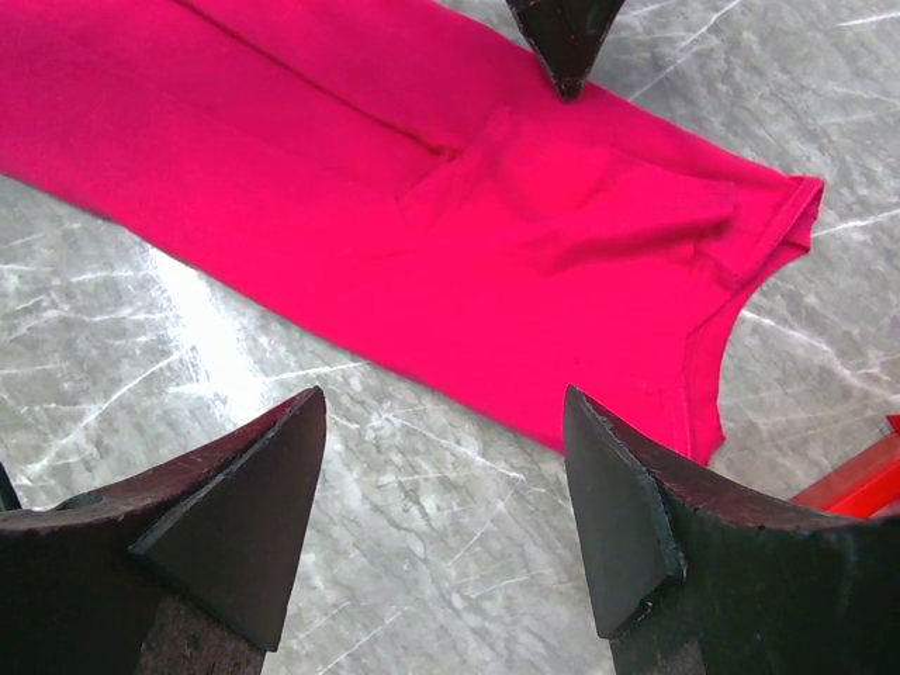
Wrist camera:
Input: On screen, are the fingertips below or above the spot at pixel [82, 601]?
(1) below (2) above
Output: 2
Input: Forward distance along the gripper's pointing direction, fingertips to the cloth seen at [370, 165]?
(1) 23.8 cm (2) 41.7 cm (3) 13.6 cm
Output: 1
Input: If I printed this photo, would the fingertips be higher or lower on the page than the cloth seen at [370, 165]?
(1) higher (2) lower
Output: 2
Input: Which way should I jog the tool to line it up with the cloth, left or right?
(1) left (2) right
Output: 1
